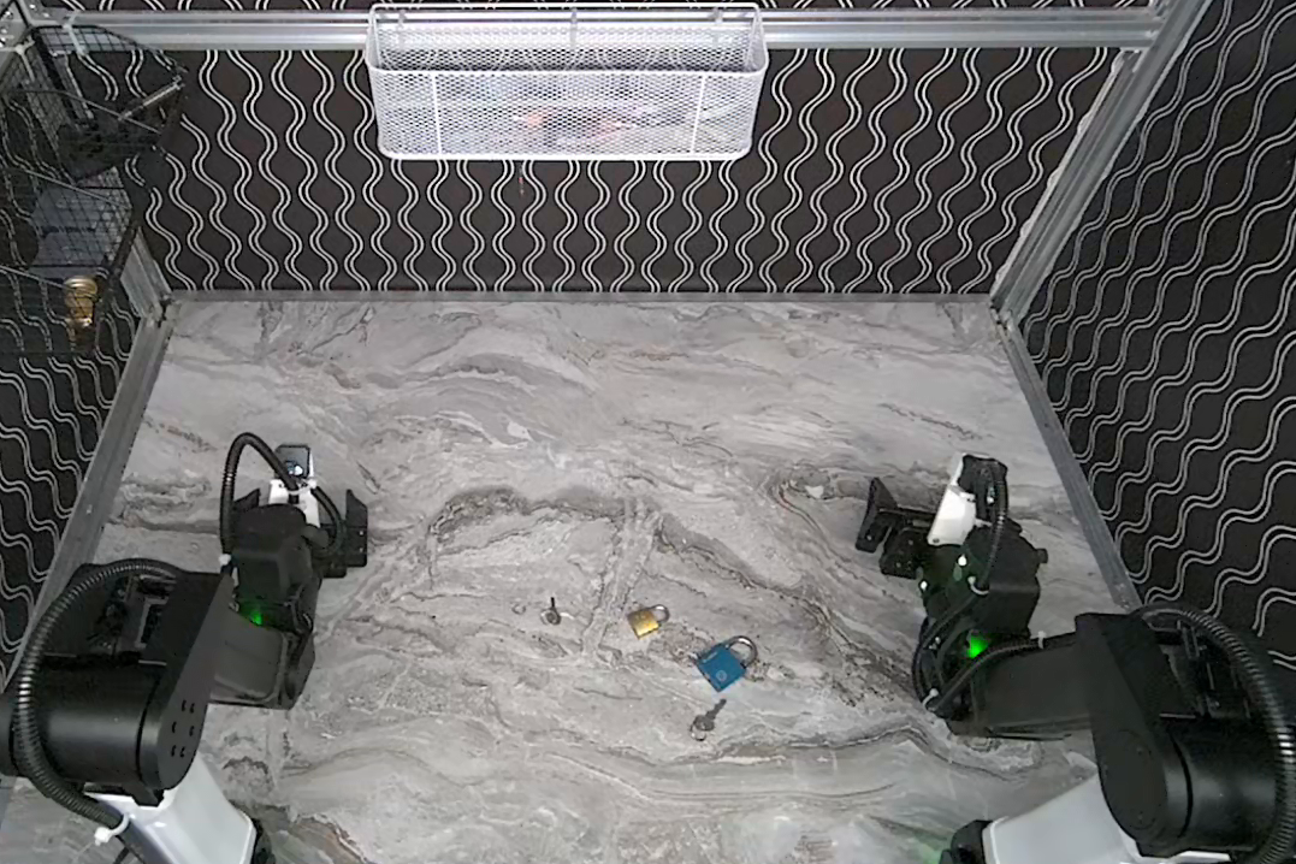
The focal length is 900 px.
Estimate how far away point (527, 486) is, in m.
1.040
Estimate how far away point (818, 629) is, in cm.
92.8
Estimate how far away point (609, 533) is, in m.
1.000
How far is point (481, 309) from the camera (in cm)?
121.9
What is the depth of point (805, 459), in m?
1.064
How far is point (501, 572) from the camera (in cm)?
97.1
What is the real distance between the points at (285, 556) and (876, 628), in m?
0.603
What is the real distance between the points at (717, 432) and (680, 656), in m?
0.291
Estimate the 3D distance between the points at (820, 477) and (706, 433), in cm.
13.9
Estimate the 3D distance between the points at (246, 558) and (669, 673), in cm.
43.4
